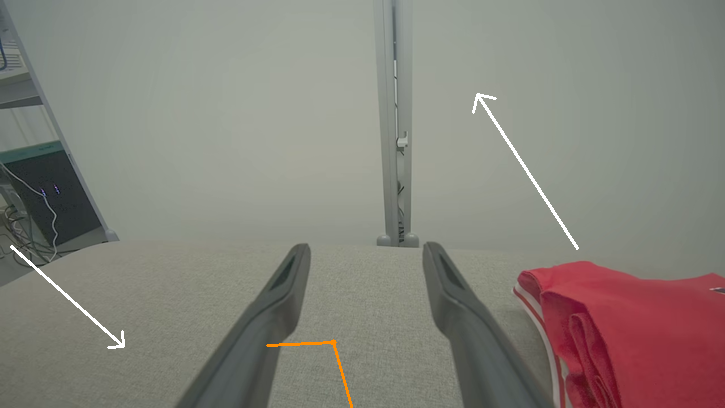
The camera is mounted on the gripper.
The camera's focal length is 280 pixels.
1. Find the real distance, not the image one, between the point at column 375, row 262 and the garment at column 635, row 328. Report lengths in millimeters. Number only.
282
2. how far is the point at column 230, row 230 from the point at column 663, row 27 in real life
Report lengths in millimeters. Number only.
1090
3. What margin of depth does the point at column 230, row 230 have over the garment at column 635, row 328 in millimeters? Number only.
678
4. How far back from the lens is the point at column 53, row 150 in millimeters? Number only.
1271
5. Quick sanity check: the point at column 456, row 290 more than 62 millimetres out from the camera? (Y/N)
Y
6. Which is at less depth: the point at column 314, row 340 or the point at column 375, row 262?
point at column 314, row 340
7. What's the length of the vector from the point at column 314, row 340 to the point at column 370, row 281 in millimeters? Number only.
112
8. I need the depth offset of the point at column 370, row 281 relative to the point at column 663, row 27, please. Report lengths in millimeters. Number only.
-104
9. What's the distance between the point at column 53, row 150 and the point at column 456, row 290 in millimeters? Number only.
1949
